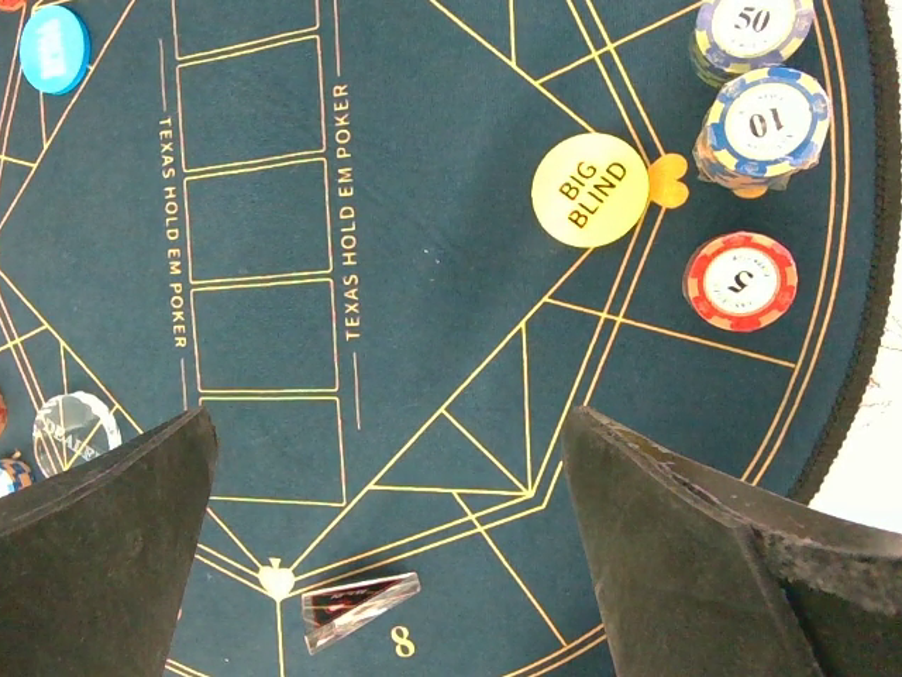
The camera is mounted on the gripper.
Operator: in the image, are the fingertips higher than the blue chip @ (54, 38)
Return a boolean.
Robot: False.
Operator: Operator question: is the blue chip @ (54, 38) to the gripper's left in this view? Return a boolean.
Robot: True
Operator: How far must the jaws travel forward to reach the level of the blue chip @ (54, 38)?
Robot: Along where the gripper points, the separation between its tips and the blue chip @ (54, 38) is 29.0 cm.
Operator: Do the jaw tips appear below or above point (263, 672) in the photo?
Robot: In the photo, the jaw tips are above point (263, 672).
